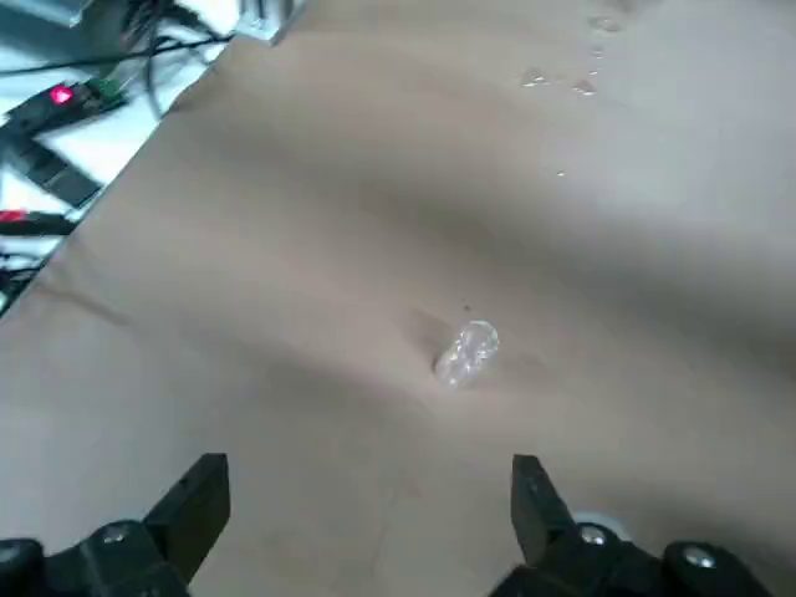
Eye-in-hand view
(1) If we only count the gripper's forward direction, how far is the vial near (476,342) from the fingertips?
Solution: 21.6 cm
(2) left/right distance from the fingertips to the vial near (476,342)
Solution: 6.3 cm to the right
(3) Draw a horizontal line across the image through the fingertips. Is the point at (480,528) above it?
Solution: no
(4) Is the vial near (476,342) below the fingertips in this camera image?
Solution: no
